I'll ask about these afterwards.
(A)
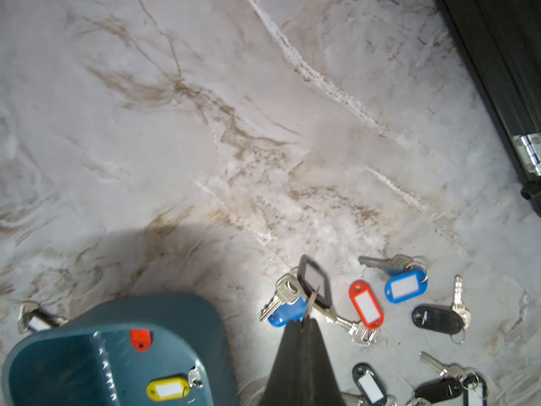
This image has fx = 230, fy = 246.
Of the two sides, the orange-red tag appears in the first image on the left.
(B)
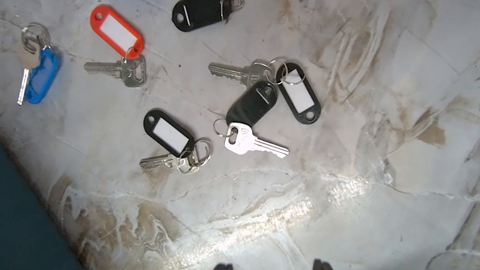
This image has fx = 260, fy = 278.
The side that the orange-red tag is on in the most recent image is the left.
